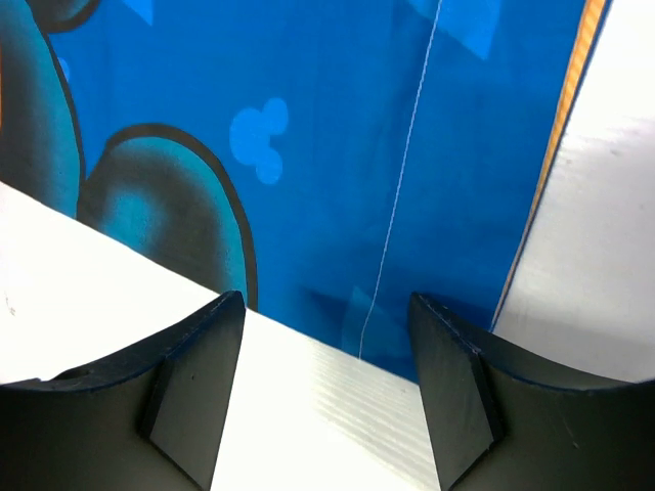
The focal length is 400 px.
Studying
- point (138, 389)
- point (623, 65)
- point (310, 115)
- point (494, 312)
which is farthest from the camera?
point (310, 115)

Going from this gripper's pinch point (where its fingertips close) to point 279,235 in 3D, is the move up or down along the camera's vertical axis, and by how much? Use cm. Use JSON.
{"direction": "up", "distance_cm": 2.4}

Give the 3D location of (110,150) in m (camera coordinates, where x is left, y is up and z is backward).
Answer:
(0.121, 0.052, -0.226)

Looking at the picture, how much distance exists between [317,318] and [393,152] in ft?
0.25

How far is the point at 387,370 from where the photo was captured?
6.25 inches

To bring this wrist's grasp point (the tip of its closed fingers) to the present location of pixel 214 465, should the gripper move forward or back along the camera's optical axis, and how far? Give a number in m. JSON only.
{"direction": "back", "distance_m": 0.036}

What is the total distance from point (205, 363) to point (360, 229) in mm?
77

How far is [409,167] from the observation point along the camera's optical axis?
0.14m

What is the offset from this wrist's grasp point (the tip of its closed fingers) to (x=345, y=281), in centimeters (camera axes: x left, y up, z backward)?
(-0.9, 0.6, -1.3)

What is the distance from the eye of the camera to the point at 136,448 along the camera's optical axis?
68 millimetres

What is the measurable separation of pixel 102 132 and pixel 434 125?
0.19 metres

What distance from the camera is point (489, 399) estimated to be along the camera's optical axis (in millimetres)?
74

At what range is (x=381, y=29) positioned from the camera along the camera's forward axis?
0.459 feet

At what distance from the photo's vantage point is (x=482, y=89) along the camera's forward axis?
12.7cm

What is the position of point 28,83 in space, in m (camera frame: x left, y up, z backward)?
(0.194, 0.105, -0.261)

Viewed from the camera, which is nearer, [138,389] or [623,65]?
[138,389]

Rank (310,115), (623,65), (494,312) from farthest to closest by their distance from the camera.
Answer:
1. (310,115)
2. (494,312)
3. (623,65)

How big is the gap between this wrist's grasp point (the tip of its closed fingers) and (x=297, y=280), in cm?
2.8

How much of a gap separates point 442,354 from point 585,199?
6.5 centimetres

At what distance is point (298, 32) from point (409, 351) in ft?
0.43

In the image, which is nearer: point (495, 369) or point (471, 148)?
point (495, 369)

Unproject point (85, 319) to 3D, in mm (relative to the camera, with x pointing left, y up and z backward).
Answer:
(162, -52, -271)

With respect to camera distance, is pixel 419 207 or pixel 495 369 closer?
pixel 495 369

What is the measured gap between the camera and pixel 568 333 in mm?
126

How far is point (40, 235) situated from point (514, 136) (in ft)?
1.02

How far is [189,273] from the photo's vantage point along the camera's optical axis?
20.7 centimetres

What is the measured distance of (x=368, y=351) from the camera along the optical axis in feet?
0.53
